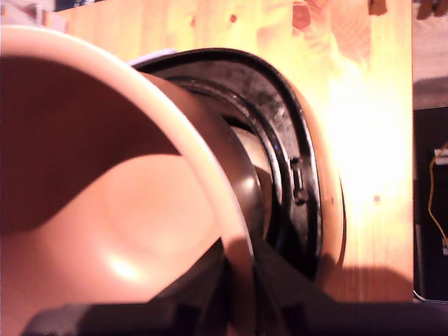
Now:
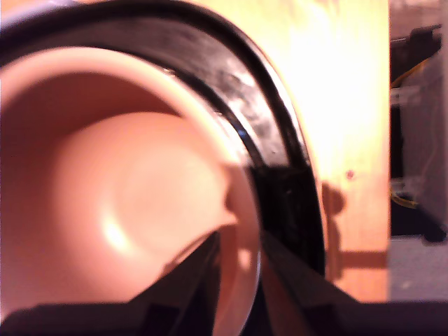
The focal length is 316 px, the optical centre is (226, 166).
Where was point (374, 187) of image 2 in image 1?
[399, 211]
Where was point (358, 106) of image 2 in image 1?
[384, 141]
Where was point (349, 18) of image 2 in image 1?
[378, 72]
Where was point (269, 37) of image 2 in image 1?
[312, 85]
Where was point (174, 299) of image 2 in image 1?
on the gripper
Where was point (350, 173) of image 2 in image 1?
[376, 198]
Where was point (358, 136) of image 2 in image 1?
[384, 166]
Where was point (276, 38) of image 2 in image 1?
[318, 86]
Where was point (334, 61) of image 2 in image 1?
[365, 105]
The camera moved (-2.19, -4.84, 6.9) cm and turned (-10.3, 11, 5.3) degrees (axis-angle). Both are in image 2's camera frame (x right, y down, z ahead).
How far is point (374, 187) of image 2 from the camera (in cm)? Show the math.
Same point in image 1: (399, 211)
Lens distortion: small
With the camera's turn undone = (399, 211) rotated by (10.3, -11, -5.3) degrees = (327, 140)
Parallax in x = 327 - 374 = -47 px
Pixels from centre = 327 - 226 = 101 px
Depth = (focal length × move right - pixels from centre × move ahead) / parallax = (316 × (-2.19) - 101 × 6.9) / (-47) = (-692.04 - 696.9) / (-47) = -1388.94 / (-47) = 29.6 cm
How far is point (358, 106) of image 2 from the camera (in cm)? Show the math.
Same point in image 1: (384, 141)
Lens distortion: small
With the camera's turn undone = (384, 141) rotated by (10.3, -11, -5.3) degrees = (312, 75)
Parallax in x = 312 - 358 = -46 px
Pixels from centre = 312 - 226 = 86 px
Depth = (focal length × move right - pixels from centre × move ahead) / parallax = (316 × (-2.19) - 86 × 6.9) / (-46) = (-692.04 - 593.4) / (-46) = -1285.44 / (-46) = 27.9 cm
